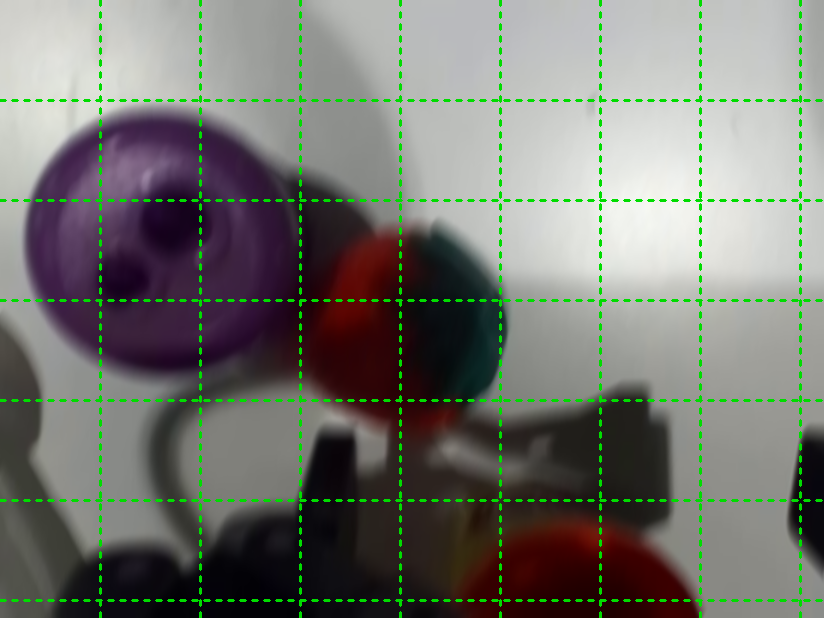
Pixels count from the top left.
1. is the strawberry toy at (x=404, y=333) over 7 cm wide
No.
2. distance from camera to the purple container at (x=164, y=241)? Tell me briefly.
The camera is 13.4 cm from the purple container at (x=164, y=241).
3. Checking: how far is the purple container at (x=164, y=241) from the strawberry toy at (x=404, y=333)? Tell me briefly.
Approximately 4.6 cm.
